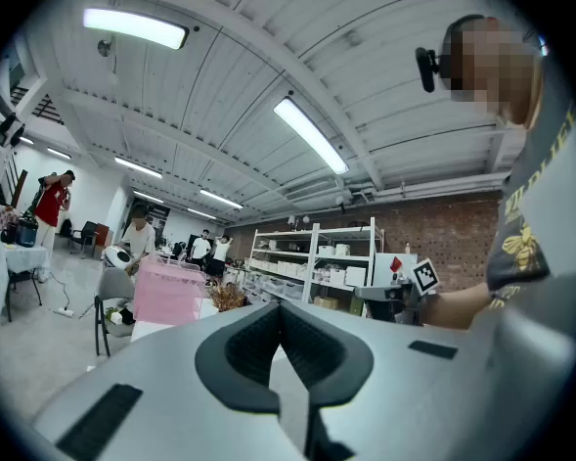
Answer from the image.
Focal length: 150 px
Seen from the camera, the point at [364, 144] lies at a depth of 1.719 meters.
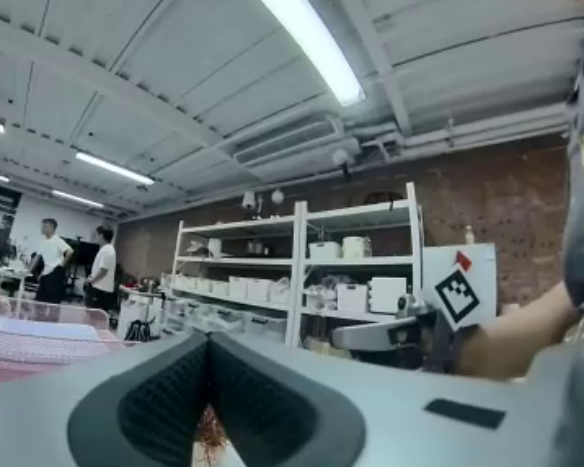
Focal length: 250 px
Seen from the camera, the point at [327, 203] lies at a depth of 3.065 meters.
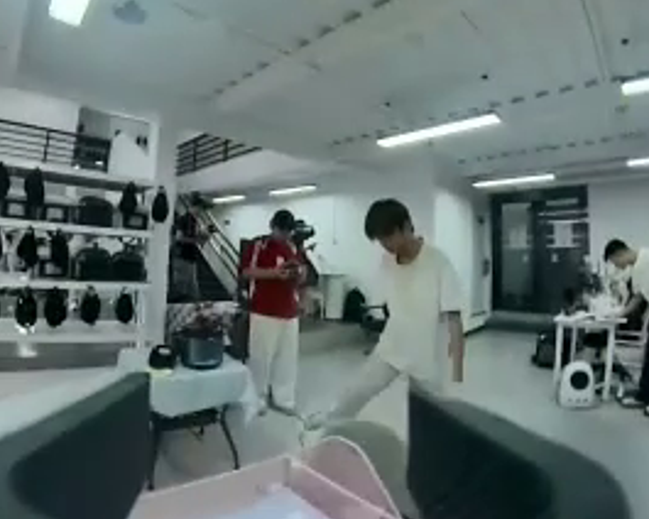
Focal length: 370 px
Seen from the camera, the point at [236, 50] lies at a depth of 2.508 meters.
